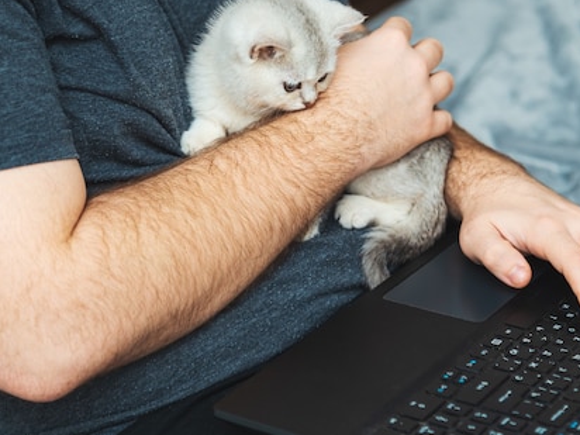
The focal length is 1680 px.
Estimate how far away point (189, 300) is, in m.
0.91
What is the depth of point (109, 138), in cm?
96.2
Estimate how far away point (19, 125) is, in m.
0.87
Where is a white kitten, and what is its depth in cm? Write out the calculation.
Position in the image: (292, 78)
Edge pixels: (218, 10), (430, 244)
Size in pixels = √((430 - 218)² + (244 - 10)²) = 316 px
Real size ≈ 20.0 cm
Depth = focal length × real size / size in pixels = 1680 × 20.0 / 316 = 106.3 cm
